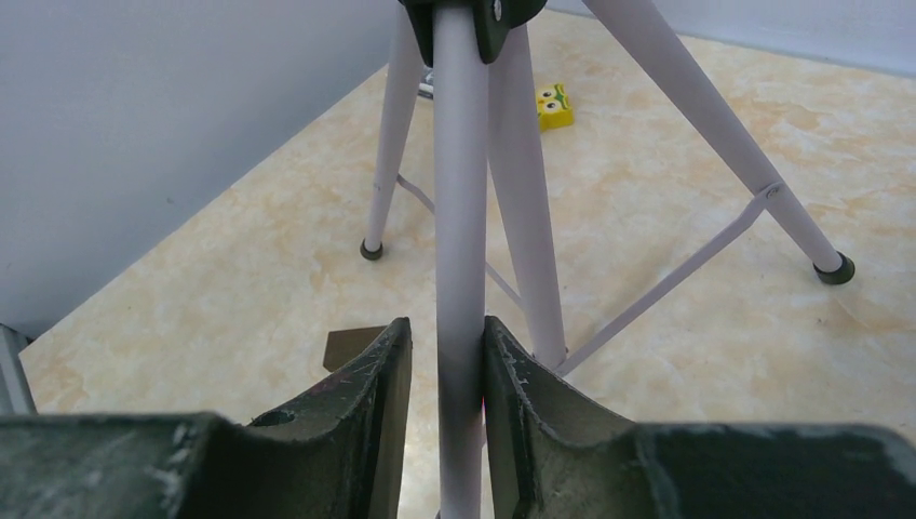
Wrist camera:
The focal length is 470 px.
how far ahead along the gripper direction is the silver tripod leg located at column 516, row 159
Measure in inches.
About 1.9 in
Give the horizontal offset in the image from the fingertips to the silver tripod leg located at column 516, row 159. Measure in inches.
Right: 0.9 in
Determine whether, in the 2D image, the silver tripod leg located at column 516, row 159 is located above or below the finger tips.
Above
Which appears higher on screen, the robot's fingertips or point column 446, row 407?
The robot's fingertips
